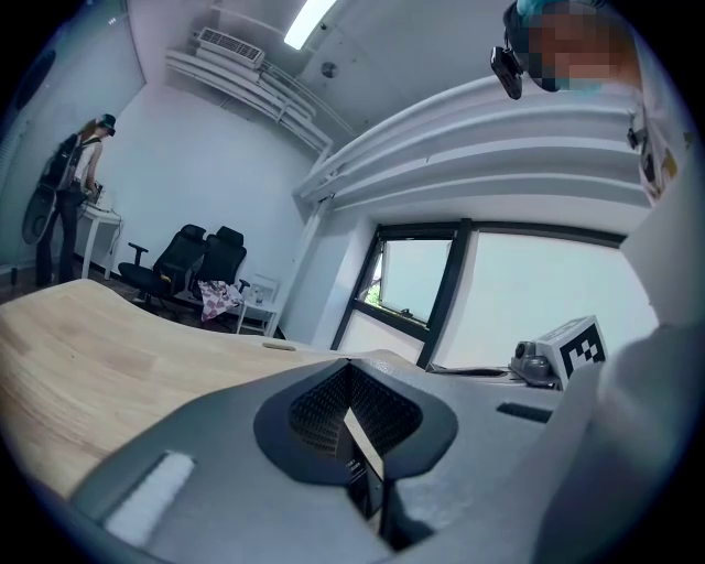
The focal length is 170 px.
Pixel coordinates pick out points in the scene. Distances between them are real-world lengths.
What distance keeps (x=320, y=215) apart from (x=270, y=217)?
71.9 cm

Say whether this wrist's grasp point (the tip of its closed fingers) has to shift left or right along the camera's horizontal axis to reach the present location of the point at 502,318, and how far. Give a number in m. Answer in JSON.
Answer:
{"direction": "right", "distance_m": 0.930}

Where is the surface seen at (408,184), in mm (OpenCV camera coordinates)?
(492, -824, 1294)

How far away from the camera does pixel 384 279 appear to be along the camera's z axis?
5.975 ft

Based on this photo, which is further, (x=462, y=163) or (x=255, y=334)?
(x=255, y=334)

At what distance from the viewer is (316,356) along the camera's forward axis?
0.55m

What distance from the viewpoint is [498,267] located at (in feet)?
2.95

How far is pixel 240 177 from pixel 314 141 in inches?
44.17

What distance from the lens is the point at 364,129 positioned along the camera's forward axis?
191.8 centimetres

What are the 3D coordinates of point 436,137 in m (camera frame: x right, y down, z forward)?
(0.511, -0.853, 0.754)

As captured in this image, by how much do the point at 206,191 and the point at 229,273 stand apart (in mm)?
1077

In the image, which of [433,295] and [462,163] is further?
[433,295]

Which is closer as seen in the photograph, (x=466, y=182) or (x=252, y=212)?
(x=466, y=182)

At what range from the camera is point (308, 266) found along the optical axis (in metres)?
2.19

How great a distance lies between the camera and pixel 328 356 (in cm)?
58.4

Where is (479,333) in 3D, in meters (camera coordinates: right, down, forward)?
(0.821, 0.346, 0.888)

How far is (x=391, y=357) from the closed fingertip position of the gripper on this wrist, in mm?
834

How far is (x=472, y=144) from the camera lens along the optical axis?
0.67 metres

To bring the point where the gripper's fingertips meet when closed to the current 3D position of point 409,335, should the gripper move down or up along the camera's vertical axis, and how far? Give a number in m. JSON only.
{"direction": "down", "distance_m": 0.379}

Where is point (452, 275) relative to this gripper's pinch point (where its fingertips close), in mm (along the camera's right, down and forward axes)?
(687, -77, 941)

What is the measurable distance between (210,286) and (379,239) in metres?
1.90

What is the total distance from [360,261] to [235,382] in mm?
1555

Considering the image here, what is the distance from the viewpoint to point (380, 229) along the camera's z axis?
5.783 feet

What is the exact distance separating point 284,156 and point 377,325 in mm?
2574

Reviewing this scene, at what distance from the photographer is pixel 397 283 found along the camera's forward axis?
1.67m

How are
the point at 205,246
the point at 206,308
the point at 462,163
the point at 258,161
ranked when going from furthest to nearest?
the point at 258,161, the point at 205,246, the point at 206,308, the point at 462,163

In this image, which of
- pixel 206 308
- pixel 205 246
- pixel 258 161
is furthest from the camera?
pixel 258 161
